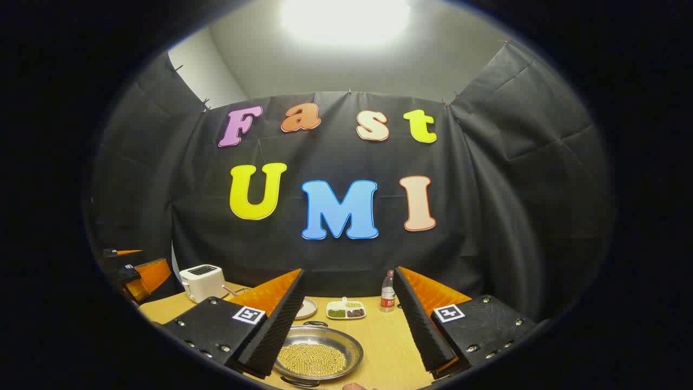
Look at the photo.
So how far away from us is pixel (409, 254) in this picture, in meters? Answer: I'd say 0.761 m.
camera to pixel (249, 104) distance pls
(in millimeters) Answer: That's 931 mm.
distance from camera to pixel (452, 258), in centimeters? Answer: Roughly 74.8 cm from the viewpoint.
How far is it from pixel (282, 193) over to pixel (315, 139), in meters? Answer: The distance is about 0.367 m.
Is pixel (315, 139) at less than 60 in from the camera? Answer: Yes
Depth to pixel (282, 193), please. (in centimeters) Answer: 80.6 cm from the camera.
